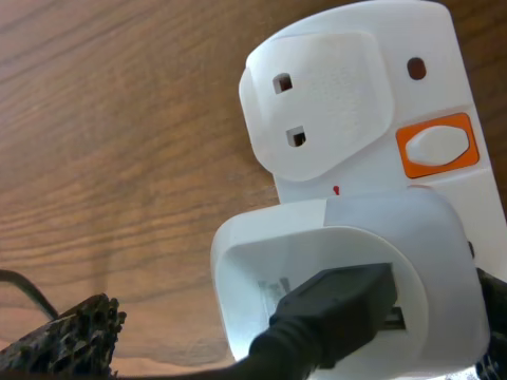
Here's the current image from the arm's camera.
gripper lateral delta to the empty outlet at (x=320, y=95) ... Right by 1.5 cm
lateral and vertical TCP move to the white adapter at (x=382, y=238) ... Right by 2.4 cm and up by 3.0 cm
the orange switch at (x=436, y=148) side relative to gripper (left/right) ... Right
remaining stroke from the fingertips to the orange switch at (x=436, y=148) ... 2.5 cm
the empty outlet at (x=320, y=95) forward offset from the jaw tips along the gripper's pointing direction ... 3.9 cm
